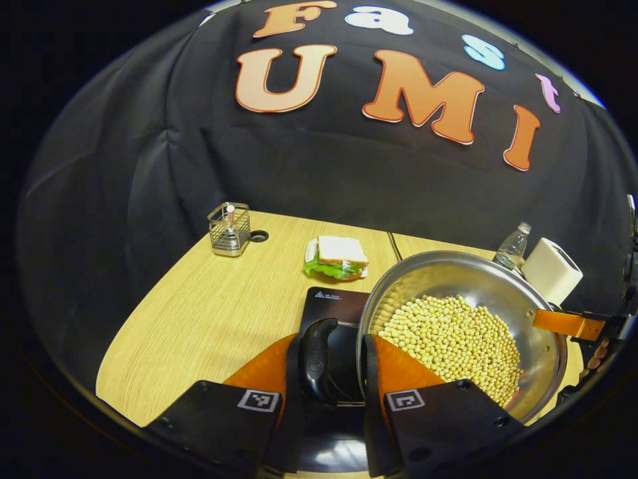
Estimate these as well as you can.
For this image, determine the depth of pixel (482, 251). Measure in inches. 25.1 inches, roughly.
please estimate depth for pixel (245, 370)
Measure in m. About 0.082 meters.
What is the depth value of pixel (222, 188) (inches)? Around 29.4 inches.
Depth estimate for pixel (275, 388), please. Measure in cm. Roughly 6.9 centimeters.
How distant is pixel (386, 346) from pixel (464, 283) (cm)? 17.2 centimeters or so.
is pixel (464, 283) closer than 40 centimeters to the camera Yes
